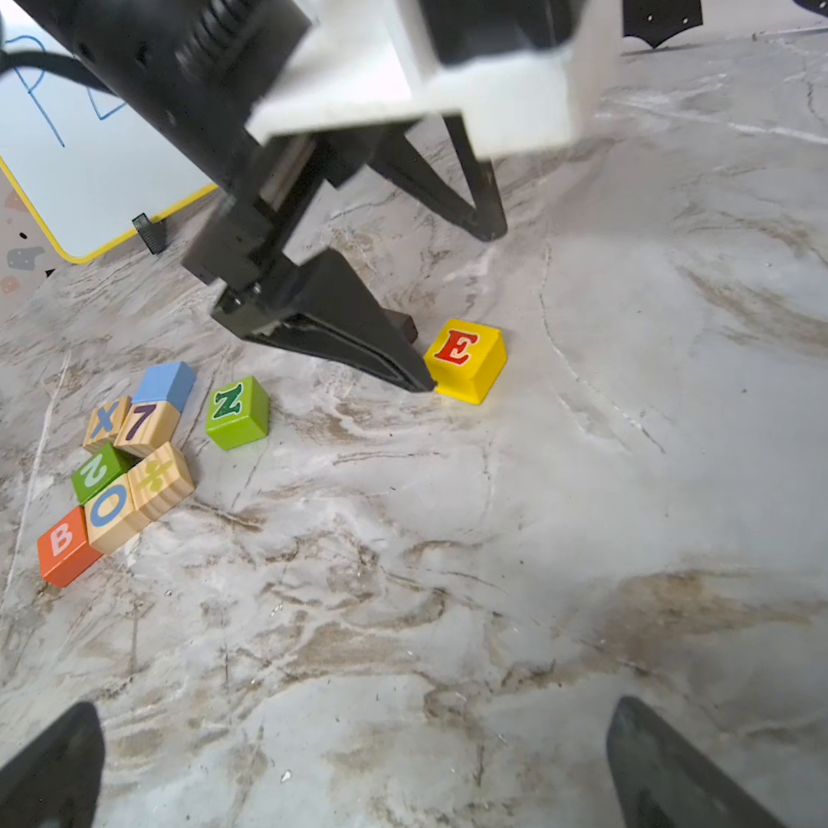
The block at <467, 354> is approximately 3 cm in width.
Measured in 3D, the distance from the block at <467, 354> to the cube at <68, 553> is 23 cm.
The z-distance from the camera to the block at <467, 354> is 23 cm.
